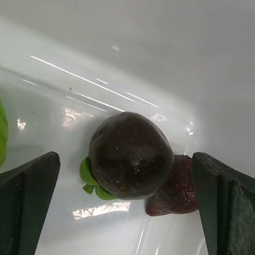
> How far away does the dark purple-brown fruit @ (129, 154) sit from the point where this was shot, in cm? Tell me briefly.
I'd estimate 14.9 centimeters.
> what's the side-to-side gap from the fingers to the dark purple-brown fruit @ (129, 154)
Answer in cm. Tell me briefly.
About 0.3 centimeters right, I think.
